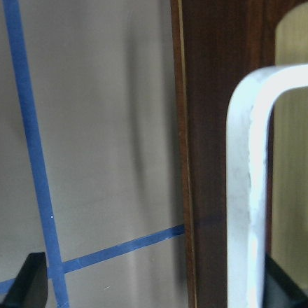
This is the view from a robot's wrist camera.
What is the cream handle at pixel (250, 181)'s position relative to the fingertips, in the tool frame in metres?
Right by 0.039 m; up by 0.046 m; back by 0.030 m
